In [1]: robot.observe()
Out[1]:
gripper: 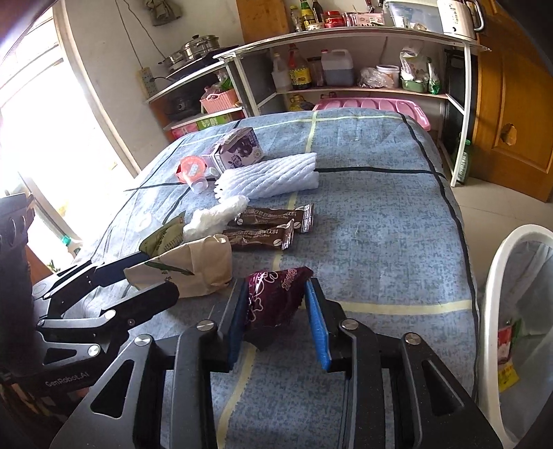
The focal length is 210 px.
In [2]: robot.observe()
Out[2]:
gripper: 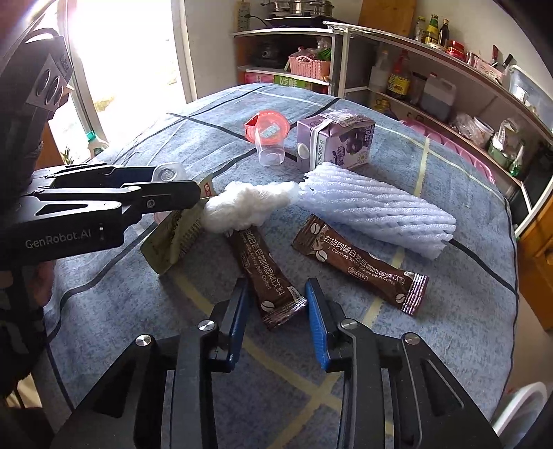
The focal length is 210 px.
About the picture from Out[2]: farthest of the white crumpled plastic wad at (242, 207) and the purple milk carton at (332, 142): the purple milk carton
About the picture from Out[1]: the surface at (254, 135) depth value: 267 mm
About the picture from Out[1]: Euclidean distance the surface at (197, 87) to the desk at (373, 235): 1352 mm
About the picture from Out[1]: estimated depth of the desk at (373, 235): 159 mm
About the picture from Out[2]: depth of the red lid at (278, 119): 193 mm
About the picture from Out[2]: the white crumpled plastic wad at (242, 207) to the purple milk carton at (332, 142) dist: 87 mm
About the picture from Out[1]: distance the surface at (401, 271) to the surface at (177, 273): 172 mm
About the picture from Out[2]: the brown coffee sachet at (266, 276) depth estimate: 123 mm
